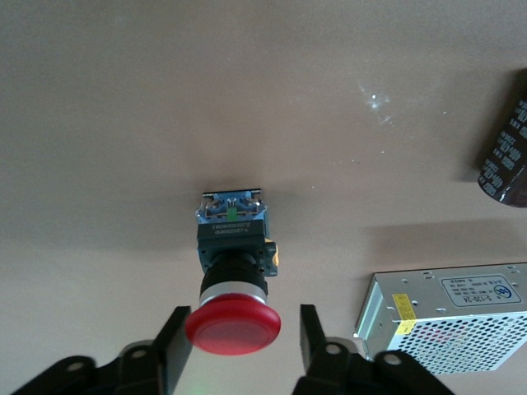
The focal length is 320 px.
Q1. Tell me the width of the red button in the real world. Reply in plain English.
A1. Somewhere near 3.8 centimetres.

